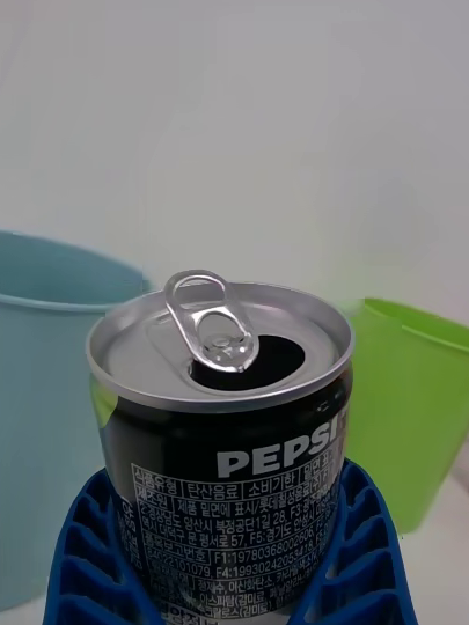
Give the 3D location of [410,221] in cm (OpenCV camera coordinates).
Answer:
(21.5, -11.1, 55.8)

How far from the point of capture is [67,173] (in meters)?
0.402

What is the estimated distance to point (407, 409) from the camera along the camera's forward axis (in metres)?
0.448

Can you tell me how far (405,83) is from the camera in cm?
49.4

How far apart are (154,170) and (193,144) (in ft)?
0.150

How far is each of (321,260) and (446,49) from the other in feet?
0.872

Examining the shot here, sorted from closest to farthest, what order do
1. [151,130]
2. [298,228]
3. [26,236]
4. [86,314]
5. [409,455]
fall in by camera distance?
1. [86,314]
2. [26,236]
3. [151,130]
4. [409,455]
5. [298,228]

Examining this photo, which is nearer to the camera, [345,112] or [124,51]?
[124,51]

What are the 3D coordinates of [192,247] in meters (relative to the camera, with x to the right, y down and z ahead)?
(-0.043, -0.067, 0.466)

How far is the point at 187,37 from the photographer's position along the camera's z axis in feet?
1.320

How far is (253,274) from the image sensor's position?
1.649ft

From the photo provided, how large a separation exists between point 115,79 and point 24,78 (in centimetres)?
7.2

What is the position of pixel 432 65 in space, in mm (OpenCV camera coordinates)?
(217, -271, 498)

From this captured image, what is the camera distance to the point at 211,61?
416mm

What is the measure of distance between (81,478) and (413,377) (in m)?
0.313

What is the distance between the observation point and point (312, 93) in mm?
459

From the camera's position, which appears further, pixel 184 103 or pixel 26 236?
pixel 184 103

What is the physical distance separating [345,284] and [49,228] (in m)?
0.337

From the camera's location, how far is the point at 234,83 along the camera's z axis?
42.9cm

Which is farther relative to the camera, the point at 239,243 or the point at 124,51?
the point at 239,243

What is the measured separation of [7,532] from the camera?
0.901 ft

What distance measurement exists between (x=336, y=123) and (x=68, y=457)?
40.9cm

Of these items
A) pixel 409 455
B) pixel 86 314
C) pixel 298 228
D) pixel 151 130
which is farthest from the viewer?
pixel 298 228
